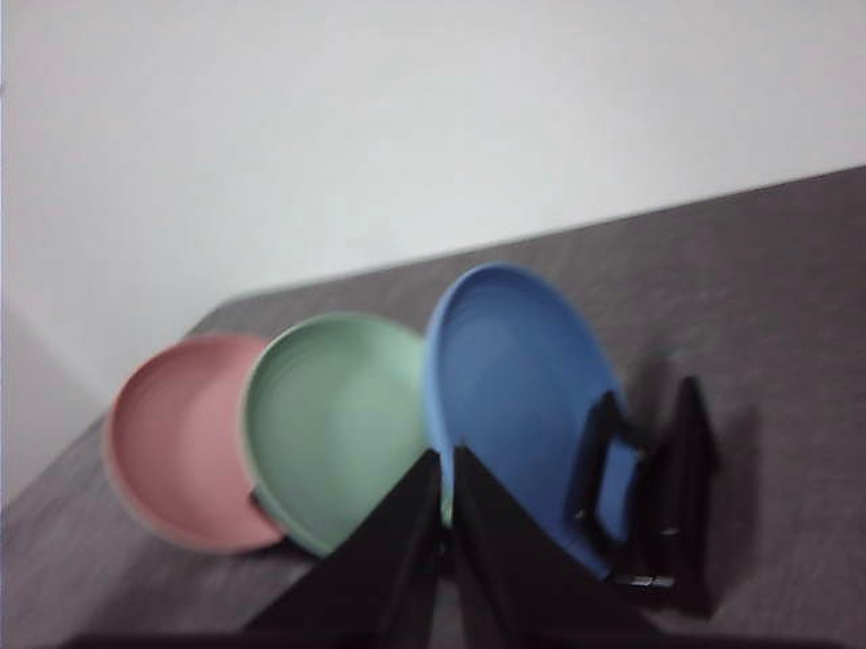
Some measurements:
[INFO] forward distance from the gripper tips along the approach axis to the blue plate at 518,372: 8.6 inches
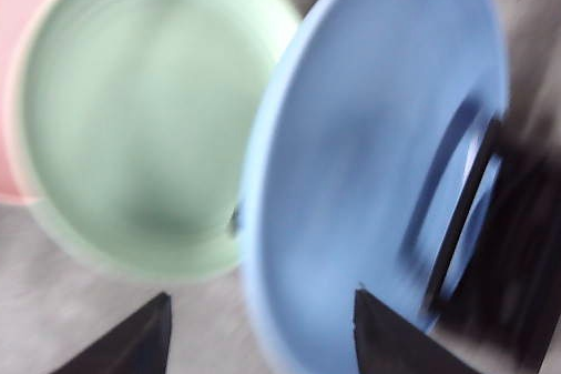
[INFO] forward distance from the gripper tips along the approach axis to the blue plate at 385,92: 4.6 inches
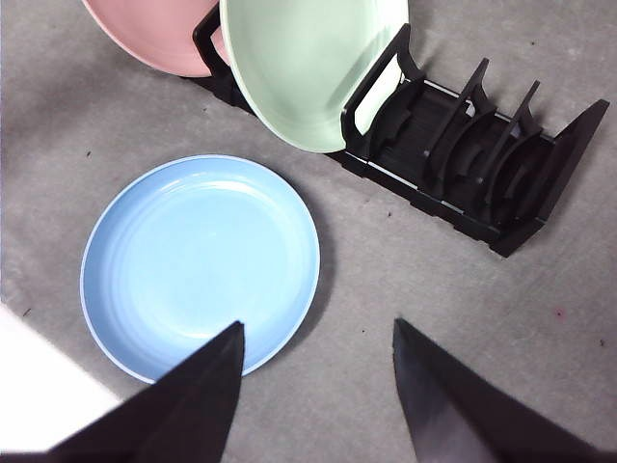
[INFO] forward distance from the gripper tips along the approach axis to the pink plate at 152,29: 13.6 inches
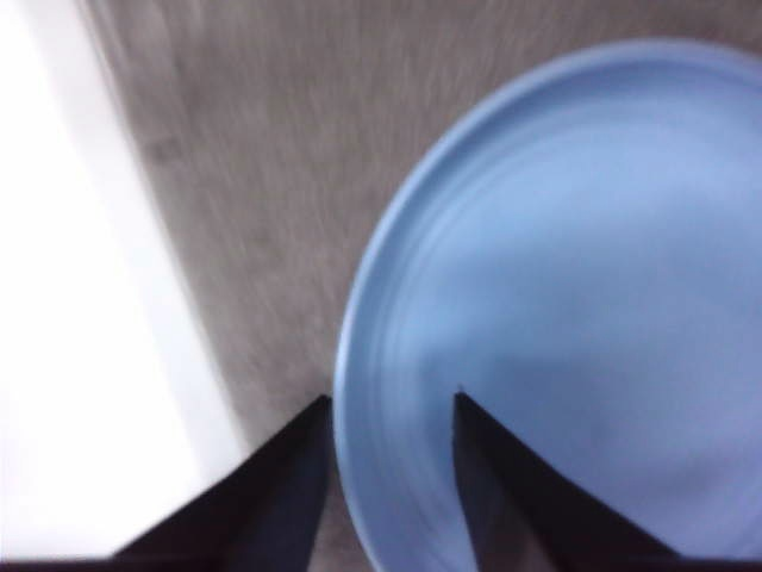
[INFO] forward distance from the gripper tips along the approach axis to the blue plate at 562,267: 2.2 inches
